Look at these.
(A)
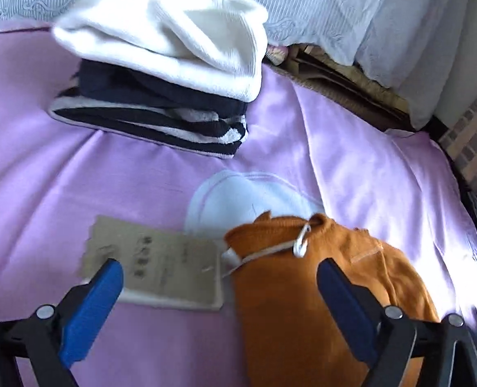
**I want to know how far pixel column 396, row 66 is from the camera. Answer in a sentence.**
The distance from the camera to pixel column 396, row 66 is 52.1 centimeters.

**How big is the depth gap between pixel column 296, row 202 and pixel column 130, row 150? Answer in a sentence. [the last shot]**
The depth offset of pixel column 296, row 202 relative to pixel column 130, row 150 is 3.5 centimeters.

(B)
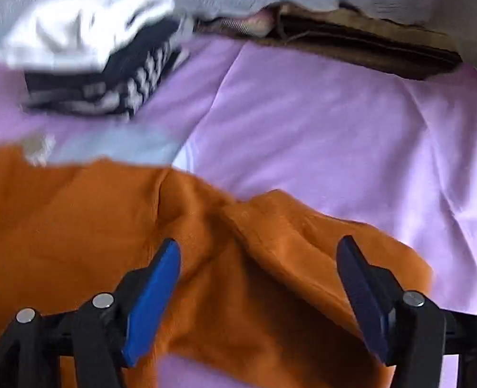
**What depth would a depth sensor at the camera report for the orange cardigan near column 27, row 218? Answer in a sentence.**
The z-distance from the camera to the orange cardigan near column 27, row 218 is 17.4 centimeters.

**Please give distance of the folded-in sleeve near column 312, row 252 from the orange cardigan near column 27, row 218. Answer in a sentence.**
The straight-line distance between the folded-in sleeve near column 312, row 252 and the orange cardigan near column 27, row 218 is 19.9 centimeters.

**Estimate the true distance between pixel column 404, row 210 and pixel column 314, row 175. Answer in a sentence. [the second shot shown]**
The distance from pixel column 404, row 210 to pixel column 314, row 175 is 8.7 centimeters.

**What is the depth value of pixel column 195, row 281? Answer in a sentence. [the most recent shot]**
The distance from the camera to pixel column 195, row 281 is 16.0 centimeters.

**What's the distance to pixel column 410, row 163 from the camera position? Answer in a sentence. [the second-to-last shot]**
Seen from the camera, pixel column 410, row 163 lies at a depth of 43.0 centimeters.

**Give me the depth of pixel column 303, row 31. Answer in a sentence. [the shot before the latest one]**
Seen from the camera, pixel column 303, row 31 lies at a depth of 44.2 centimeters.

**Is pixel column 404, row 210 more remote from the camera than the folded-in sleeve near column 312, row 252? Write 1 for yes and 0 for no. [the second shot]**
1

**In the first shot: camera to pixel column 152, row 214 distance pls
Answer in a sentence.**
Relative to the camera, pixel column 152, row 214 sits at a depth of 17.0 centimeters.

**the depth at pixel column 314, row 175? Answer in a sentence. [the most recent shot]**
Pixel column 314, row 175 lies at roughly 25.6 centimeters from the camera.

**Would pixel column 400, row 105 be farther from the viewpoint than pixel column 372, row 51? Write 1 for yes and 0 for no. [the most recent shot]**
0

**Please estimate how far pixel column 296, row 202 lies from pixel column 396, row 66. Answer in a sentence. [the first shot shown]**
The 3D distance between pixel column 296, row 202 and pixel column 396, row 66 comes to 58.4 centimeters.

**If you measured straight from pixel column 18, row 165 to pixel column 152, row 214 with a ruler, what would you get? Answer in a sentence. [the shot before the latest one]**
Between pixel column 18, row 165 and pixel column 152, row 214, the distance is 11.8 centimeters.

